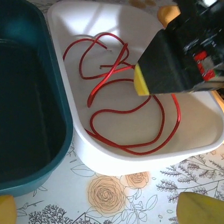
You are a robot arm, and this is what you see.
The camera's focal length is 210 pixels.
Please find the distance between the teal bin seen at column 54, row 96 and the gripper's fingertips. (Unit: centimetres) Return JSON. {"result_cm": 13.2}
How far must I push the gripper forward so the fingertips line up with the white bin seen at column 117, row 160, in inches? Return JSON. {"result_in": 2.6}
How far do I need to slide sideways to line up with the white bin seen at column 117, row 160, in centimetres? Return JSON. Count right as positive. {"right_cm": 1.7}
